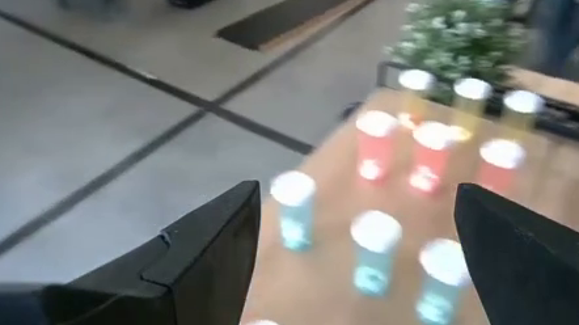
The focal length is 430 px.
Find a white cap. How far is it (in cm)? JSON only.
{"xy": [443, 256], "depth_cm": 25.3}
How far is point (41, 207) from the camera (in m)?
1.659
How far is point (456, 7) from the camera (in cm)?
56.6
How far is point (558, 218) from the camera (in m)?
0.534
